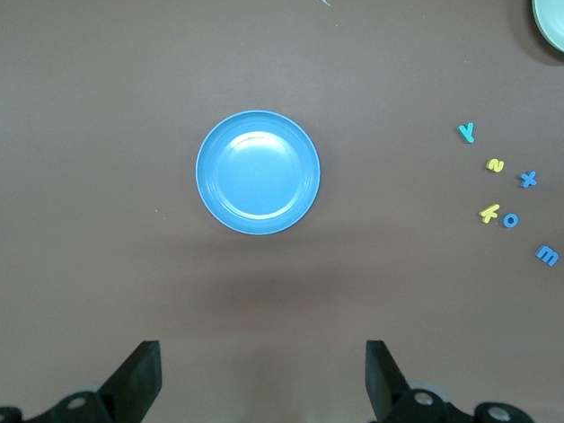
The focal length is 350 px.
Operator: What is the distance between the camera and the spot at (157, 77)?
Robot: 554 mm
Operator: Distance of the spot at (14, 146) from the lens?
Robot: 569 mm
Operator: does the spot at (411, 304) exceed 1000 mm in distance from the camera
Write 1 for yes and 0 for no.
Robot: 0
